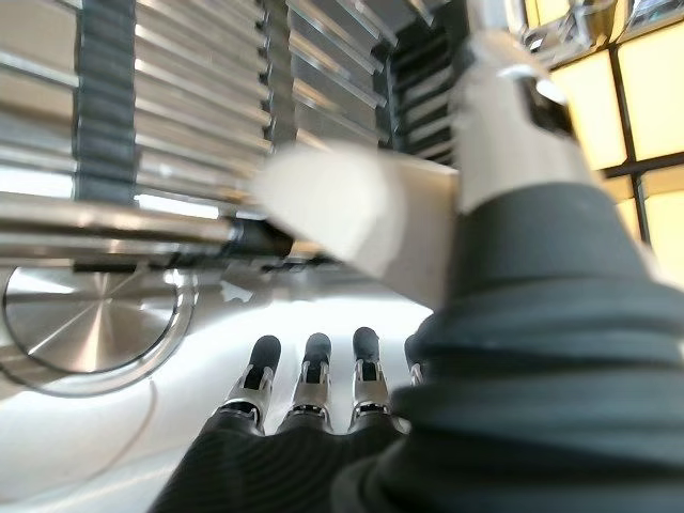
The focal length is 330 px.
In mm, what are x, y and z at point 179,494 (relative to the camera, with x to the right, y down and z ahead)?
(-28, 43, 60)

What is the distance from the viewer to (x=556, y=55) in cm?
27.4

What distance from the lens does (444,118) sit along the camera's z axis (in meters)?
0.264

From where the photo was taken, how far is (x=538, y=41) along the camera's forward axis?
272 millimetres

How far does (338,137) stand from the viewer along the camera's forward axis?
241 mm

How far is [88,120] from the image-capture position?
12.2cm

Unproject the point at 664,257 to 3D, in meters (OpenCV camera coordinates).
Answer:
(0.261, -0.002, 0.256)

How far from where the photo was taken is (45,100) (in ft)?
0.375

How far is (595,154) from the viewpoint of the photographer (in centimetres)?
29.1

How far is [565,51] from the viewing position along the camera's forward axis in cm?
26.9
